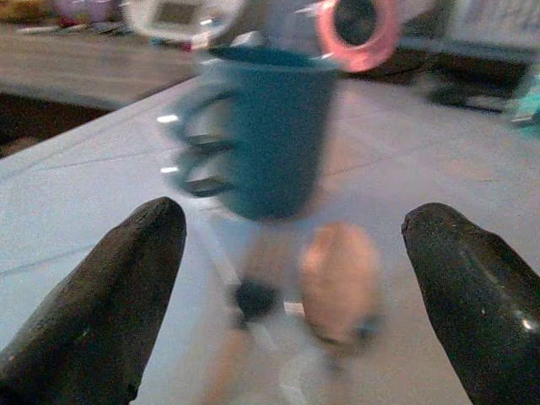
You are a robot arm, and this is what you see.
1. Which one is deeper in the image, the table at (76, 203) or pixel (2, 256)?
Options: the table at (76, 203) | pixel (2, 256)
the table at (76, 203)
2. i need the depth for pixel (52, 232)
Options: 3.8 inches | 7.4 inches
7.4 inches
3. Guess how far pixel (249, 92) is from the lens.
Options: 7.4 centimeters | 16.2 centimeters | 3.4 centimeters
16.2 centimeters
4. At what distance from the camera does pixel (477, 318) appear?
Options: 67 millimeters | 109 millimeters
67 millimeters
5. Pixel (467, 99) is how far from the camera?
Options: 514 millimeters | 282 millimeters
514 millimeters
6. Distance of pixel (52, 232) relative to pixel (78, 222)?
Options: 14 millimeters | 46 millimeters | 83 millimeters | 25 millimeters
14 millimeters
